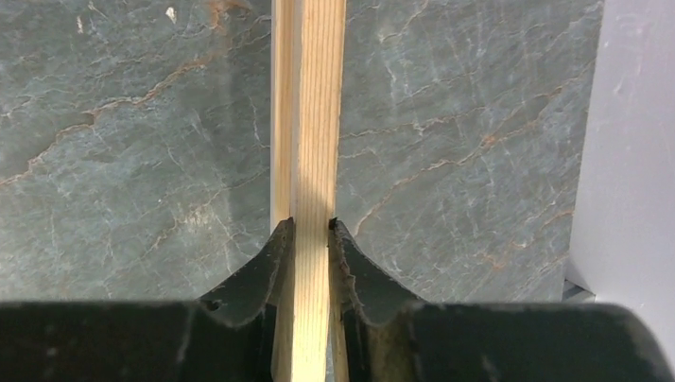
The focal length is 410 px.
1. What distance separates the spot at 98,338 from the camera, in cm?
It's roughly 3.1 cm from the lens.
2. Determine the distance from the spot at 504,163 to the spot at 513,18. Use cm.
Best guess: 9.1 cm.
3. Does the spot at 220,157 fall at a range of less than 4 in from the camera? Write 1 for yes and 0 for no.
0
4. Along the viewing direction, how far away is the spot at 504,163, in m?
0.280 m or so.
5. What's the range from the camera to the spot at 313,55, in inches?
Approximately 4.9 in.
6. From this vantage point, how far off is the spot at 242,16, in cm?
The camera is 17.1 cm from the spot at 242,16.
